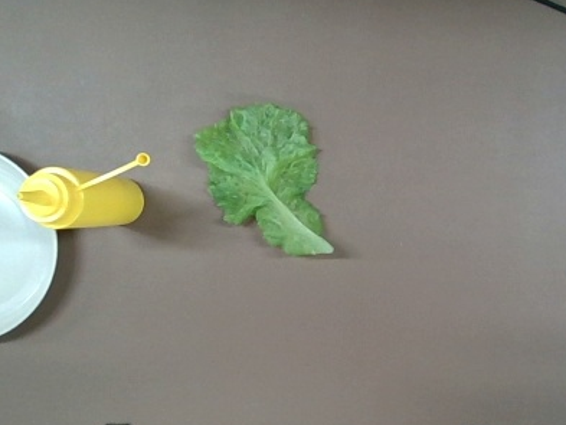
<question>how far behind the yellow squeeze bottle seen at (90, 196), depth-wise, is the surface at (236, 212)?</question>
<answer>Around 10.4cm, I think.</answer>
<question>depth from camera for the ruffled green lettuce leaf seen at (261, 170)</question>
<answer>Looks like 54.9cm.</answer>
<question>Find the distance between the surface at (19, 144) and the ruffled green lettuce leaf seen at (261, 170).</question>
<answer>About 25.0cm.</answer>
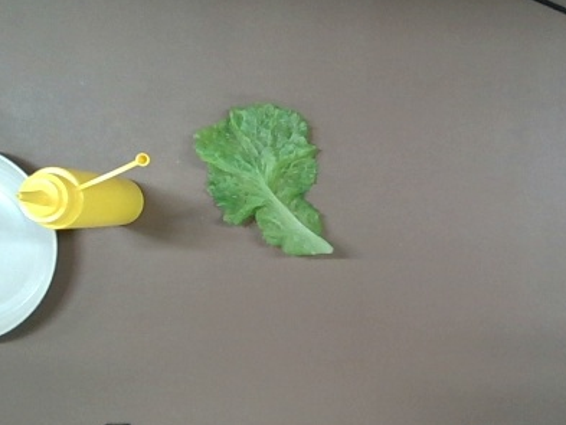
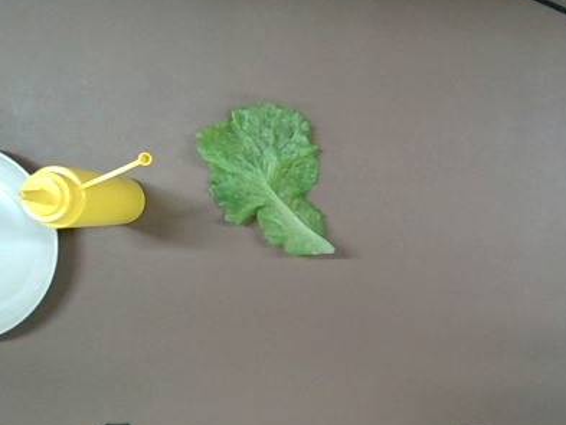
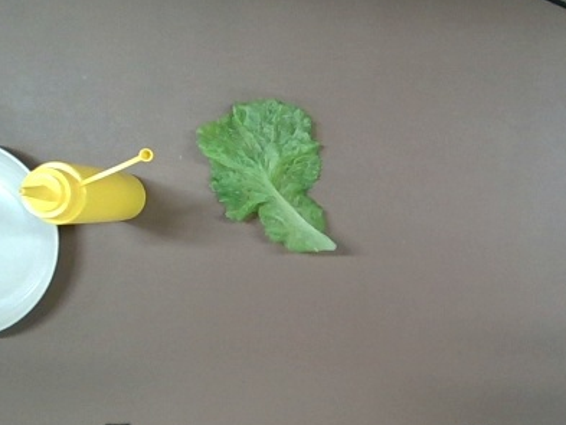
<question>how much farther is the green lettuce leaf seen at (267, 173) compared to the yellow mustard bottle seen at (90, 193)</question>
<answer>9.4cm farther.</answer>
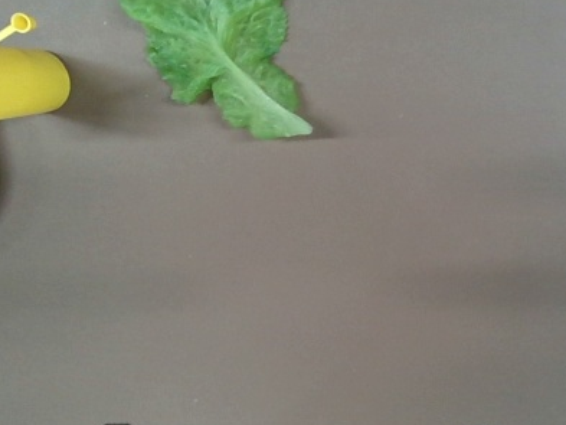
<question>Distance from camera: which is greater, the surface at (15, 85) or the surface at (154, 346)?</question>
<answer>The surface at (154, 346) is farther.</answer>
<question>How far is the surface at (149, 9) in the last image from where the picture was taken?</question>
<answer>Estimated at 42.0cm.</answer>
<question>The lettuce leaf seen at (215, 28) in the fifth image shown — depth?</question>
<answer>Roughly 42.2cm from the viewpoint.</answer>
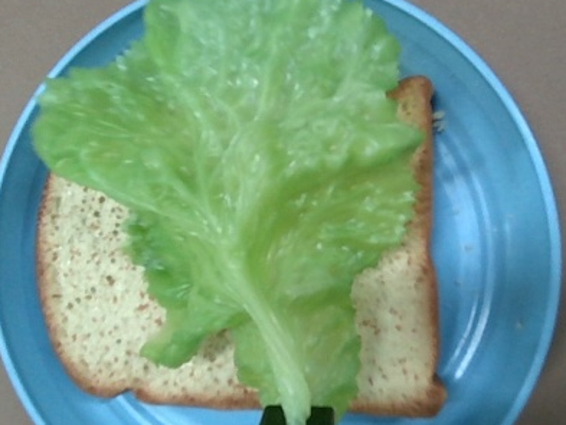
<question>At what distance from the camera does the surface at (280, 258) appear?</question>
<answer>Roughly 16.2cm from the viewpoint.</answer>
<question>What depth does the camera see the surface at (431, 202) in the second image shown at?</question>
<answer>Estimated at 55.1cm.</answer>
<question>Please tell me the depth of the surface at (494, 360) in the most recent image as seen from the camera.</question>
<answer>18.6cm from the camera.</answer>
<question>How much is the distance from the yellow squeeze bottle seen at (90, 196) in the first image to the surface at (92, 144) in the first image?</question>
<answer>They're about 14.7cm apart.</answer>
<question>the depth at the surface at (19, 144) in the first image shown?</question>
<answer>The depth is 59.3cm.</answer>
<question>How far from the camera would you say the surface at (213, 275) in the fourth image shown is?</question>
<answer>It's roughly 57.2cm from the lens.</answer>
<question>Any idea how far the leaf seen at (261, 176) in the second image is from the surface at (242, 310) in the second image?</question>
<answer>13.8cm or so.</answer>
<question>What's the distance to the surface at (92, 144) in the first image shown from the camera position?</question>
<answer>It's about 58.6cm away.</answer>
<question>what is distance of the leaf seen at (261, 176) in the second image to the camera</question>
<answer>Looks like 54.8cm.</answer>
